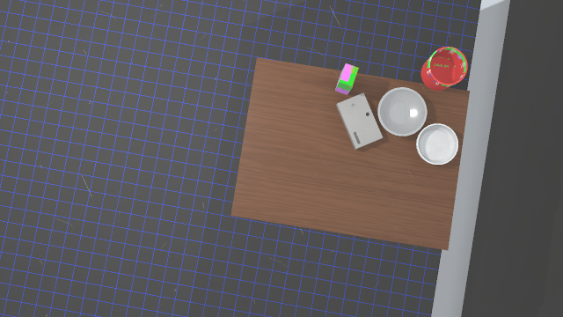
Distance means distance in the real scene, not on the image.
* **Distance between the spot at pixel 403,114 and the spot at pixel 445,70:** 10.7 centimeters
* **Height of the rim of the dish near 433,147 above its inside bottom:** 1.8 centimeters
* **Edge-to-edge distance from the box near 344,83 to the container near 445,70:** 11.6 centimeters
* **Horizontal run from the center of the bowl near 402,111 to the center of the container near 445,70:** 9.8 centimeters
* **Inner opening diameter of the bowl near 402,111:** 7.6 centimeters
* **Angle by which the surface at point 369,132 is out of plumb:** 90 degrees
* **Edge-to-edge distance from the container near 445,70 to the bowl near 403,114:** 2.6 centimeters
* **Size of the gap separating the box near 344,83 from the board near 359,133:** 0.9 centimeters
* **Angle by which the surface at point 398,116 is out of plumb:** 90 degrees
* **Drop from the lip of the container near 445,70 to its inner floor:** 4.9 centimeters
